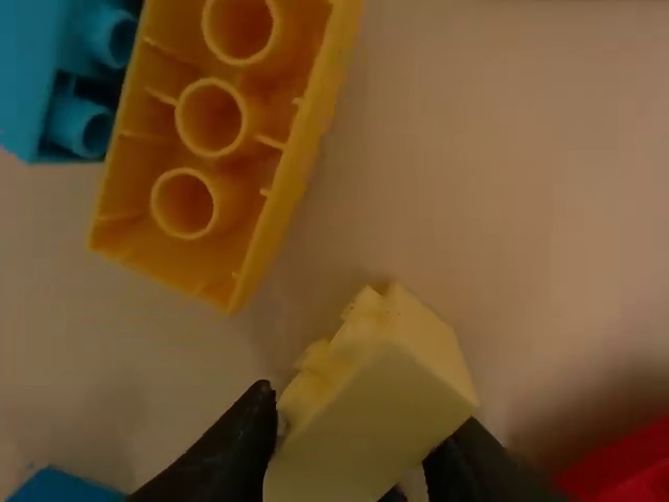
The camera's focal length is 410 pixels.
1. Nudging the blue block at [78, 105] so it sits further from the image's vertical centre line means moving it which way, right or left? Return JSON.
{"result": "left"}
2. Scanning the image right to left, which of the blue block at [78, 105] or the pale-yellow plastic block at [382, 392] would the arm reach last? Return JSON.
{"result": "the blue block"}
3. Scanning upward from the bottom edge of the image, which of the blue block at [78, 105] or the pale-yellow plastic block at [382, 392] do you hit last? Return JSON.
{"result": "the blue block"}
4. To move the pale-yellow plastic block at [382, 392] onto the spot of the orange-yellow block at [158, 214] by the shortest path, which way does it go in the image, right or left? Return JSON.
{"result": "left"}
